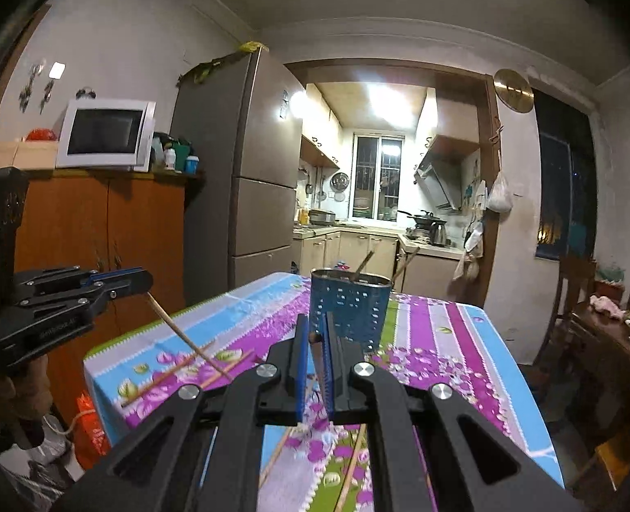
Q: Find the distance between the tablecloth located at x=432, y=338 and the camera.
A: 512 mm.
